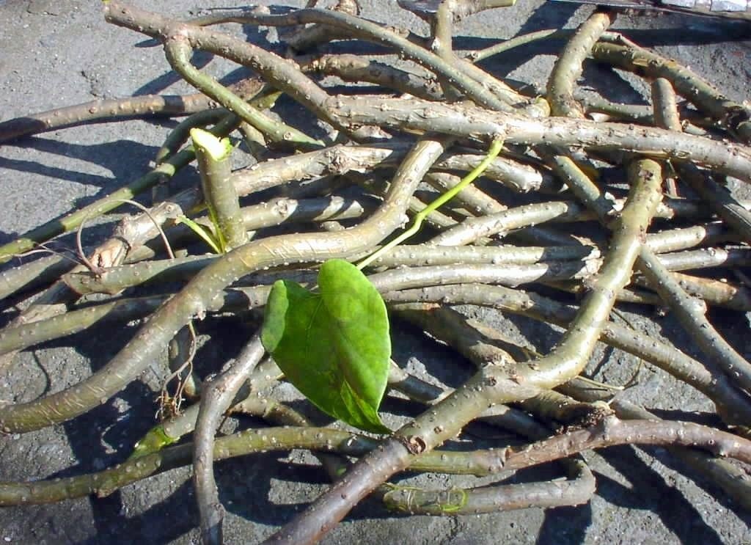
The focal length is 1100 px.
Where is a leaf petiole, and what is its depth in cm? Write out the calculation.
Position in the image: (438, 202)
Edges: (360, 268), (502, 146)
Size in pixels = sqrt((502 - 360)**2 + (268 - 146)**2) = 187 px
Actual size ~ 9.9 cm
Depth = focal length * actual size / size in pixels = 1100 * 9.9 / 187 = 58.2 cm
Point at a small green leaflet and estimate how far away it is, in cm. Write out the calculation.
Position in the image: (333, 343)
Edges: (293, 282), (369, 430)
Size in pixels = sqrt((369 - 293)**2 + (430 - 282)**2) = 166 px
Actual size ~ 7.3 cm
Depth = focal length * actual size / size in pixels = 1100 * 7.3 / 166 = 48.4 cm
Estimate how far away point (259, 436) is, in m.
0.526
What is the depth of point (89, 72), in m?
0.767
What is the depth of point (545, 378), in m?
0.513
